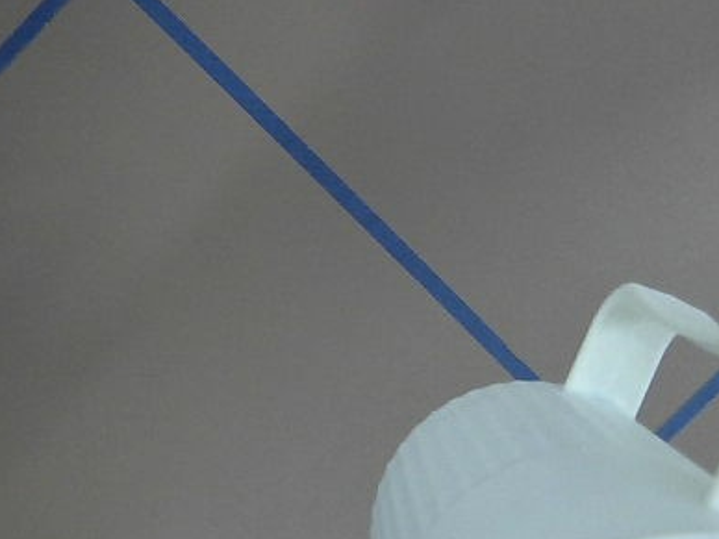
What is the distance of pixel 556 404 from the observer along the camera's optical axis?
212mm

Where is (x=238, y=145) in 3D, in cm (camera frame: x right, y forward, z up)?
(-6.5, 45.4, 6.6)

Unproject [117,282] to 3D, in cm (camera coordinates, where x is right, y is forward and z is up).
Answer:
(-13.2, 46.6, -0.7)

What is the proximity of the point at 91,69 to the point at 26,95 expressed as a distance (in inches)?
1.46

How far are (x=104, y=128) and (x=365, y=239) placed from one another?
0.151 m

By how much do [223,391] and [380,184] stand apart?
14.4 centimetres

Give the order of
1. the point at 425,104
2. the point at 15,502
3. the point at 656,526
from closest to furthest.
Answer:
the point at 656,526
the point at 425,104
the point at 15,502

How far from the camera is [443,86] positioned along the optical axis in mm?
452

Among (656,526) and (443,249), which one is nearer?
(656,526)

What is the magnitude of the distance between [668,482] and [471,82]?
309mm

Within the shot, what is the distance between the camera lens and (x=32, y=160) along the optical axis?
1.483 feet

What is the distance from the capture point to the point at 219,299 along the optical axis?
0.469m

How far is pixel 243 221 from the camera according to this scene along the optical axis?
0.462 meters

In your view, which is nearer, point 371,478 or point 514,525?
point 514,525

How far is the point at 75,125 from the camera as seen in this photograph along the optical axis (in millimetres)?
450

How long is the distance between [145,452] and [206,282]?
0.341 feet

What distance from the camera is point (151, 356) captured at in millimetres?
474

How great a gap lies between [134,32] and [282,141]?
0.313 ft

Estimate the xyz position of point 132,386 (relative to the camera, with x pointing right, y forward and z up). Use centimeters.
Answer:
(-12.6, 47.7, -6.5)

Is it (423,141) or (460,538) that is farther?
(423,141)

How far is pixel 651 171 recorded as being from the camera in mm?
465

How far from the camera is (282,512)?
0.493 m

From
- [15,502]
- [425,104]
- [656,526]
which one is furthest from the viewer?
[15,502]
